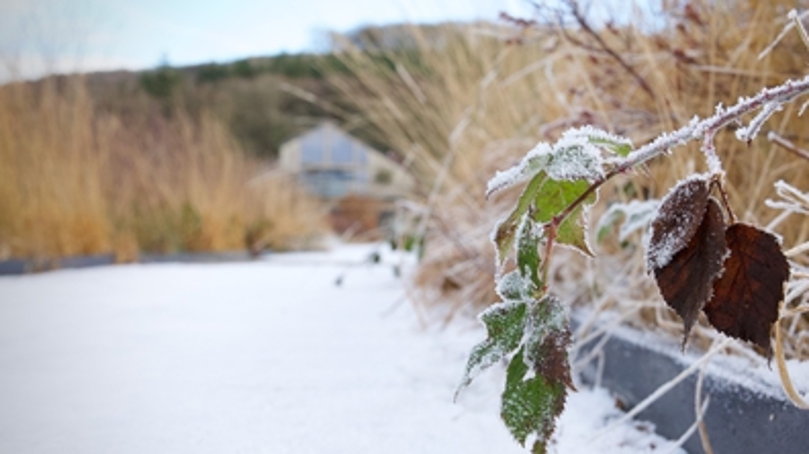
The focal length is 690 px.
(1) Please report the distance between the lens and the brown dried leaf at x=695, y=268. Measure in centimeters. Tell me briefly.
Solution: In camera coordinates, the brown dried leaf at x=695, y=268 has a depth of 25.7cm.
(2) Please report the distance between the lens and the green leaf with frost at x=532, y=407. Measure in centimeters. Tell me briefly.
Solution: In camera coordinates, the green leaf with frost at x=532, y=407 has a depth of 28.7cm.
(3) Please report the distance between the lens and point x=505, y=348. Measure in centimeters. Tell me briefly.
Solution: In camera coordinates, point x=505, y=348 has a depth of 29.1cm.
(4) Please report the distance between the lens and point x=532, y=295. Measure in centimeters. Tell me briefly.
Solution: In camera coordinates, point x=532, y=295 has a depth of 29.1cm.
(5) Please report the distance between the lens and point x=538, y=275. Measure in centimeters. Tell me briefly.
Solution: In camera coordinates, point x=538, y=275 has a depth of 28.9cm.
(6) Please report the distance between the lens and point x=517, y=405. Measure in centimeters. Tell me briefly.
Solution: In camera coordinates, point x=517, y=405 has a depth of 28.8cm.
